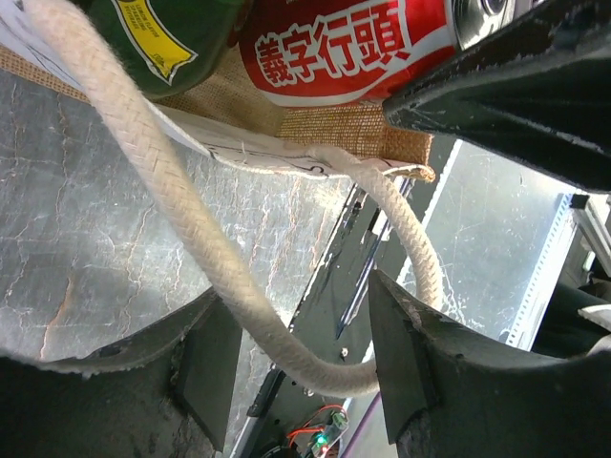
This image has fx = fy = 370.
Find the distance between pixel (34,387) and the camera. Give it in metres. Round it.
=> Close to 0.04m.
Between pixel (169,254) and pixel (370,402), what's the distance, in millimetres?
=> Roughly 301mm in a straight line.
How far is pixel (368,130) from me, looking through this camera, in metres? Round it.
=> Estimated at 0.19m.
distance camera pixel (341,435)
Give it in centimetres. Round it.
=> Its depth is about 41cm.
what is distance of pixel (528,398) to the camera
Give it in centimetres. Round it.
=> That's 5cm.
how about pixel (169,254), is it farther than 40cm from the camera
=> no
